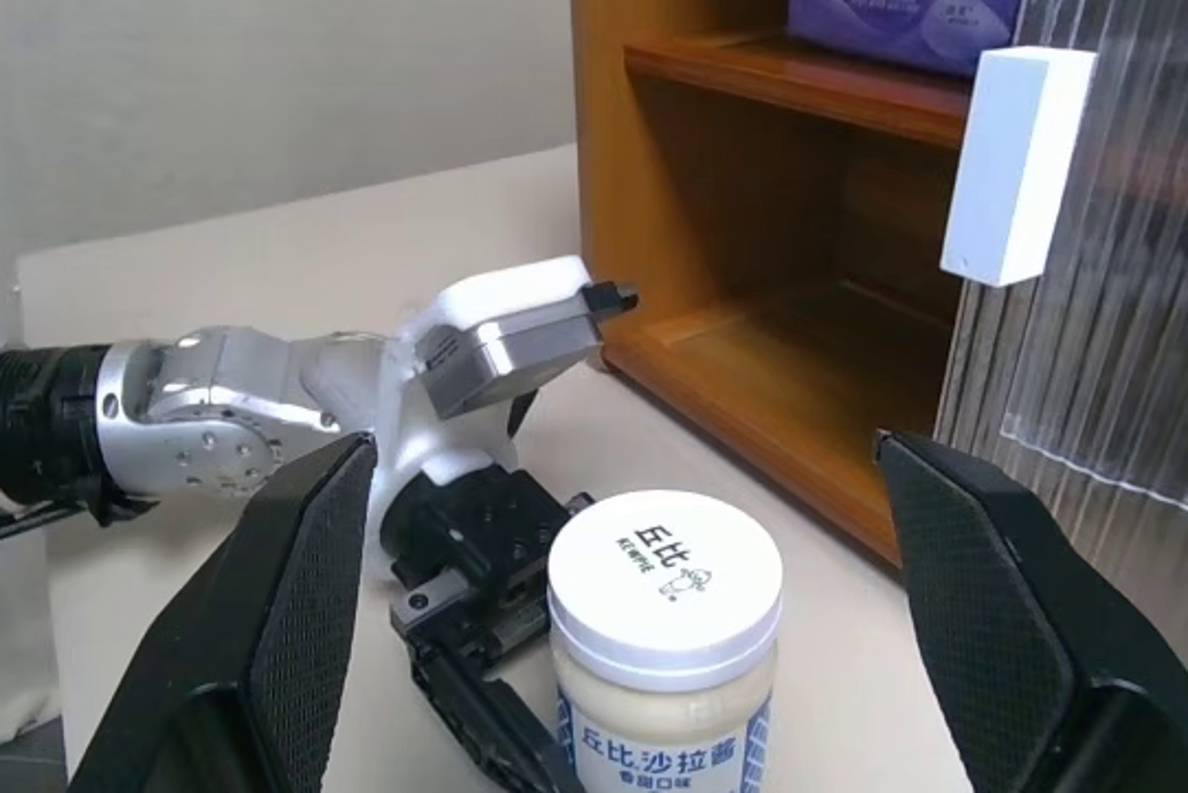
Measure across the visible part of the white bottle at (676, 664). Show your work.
Real size ≈ 5.0 cm
Opposite edges: (554, 664), (774, 664)
Size in the image = 774 - 554 = 220 px
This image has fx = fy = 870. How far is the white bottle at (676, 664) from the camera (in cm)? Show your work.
Distance = focal length × real size / size in the image = 870 × 5.0 / 220 = 19.8 cm
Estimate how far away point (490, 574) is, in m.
0.248
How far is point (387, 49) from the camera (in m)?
0.905
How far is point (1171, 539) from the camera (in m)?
0.232
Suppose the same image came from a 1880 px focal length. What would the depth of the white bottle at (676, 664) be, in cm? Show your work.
Distance = focal length × real size / size in the image = 1880 × 5.0 / 220 = 42.7 cm
